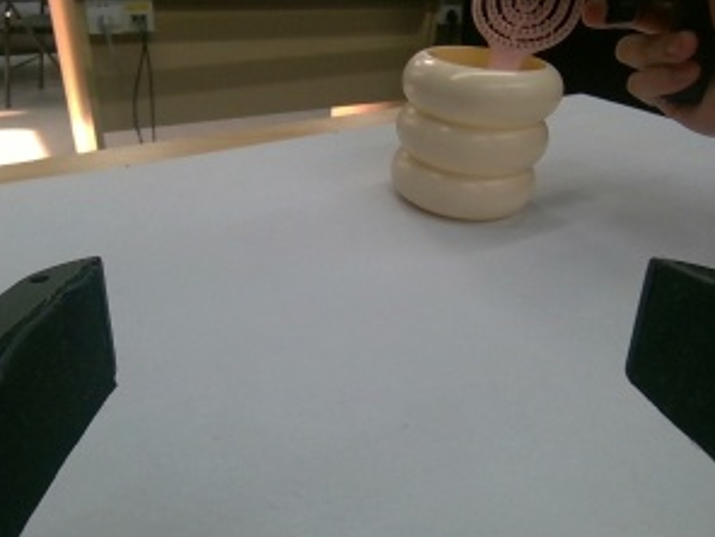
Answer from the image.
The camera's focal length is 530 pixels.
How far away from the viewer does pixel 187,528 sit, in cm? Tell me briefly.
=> The z-distance from the camera to pixel 187,528 is 16.3 cm.
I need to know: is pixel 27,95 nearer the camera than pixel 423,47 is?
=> Nope
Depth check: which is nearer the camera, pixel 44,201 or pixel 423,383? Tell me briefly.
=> Depth-wise, of pixel 44,201 and pixel 423,383, the nearer is pixel 423,383.
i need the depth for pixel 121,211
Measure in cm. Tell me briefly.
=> Pixel 121,211 appears at a camera distance of 33.7 cm.
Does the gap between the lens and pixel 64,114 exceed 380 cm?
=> Nope
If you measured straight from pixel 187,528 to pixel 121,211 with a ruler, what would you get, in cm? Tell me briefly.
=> A string stretched from pixel 187,528 to pixel 121,211 would measure 23.5 cm.
